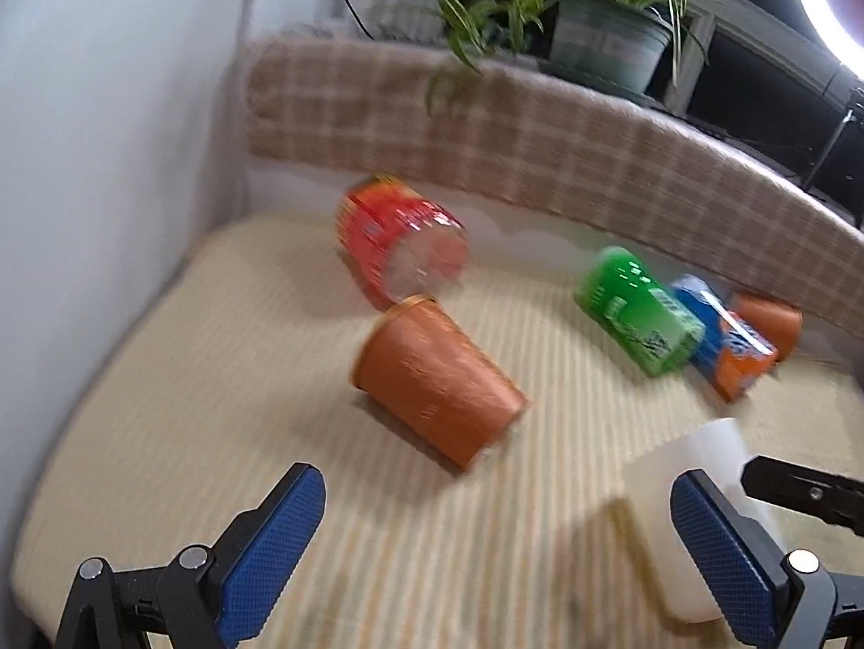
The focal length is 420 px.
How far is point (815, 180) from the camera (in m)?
0.391
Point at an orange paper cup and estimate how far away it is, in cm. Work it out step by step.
Pixel: (418, 365)
Opposite edges: (374, 327), (506, 431)
Apparent size = sqrt((506 - 374)^2 + (431 - 327)^2) = 168 px
Real size: about 8.9 cm
Depth = focal length * real size / apparent size = 420 * 8.9 / 168 = 22.2 cm
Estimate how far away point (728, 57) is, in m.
0.816
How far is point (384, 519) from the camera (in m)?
0.205
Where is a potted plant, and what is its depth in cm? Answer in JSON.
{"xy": [611, 36], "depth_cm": 35.7}
